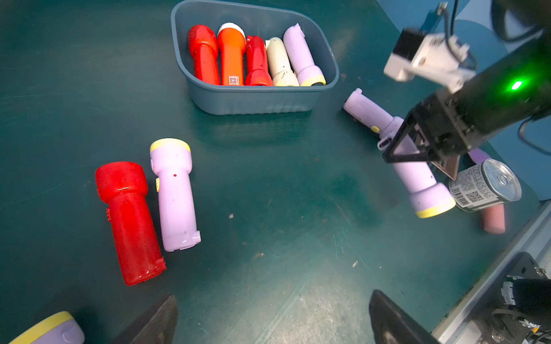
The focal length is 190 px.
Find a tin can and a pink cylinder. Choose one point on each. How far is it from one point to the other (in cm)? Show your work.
Tin can: at (482, 184), depth ≈ 30.8 cm
Pink cylinder: at (495, 220), depth ≈ 33.3 cm
Gap across the image ≈ 7.7 cm
Depth gap = 33.3 - 30.8 = 2.5 cm
Straight-line distance = √(gap across the image² + depth gap²) = √(7.7² + 2.5²) = 8.1 cm
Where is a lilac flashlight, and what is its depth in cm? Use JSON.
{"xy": [424, 191], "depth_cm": 26.9}
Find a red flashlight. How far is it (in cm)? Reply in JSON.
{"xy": [128, 220], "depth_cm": 19.0}
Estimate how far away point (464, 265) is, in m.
0.316
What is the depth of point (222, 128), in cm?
29.1
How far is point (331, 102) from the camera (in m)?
0.366
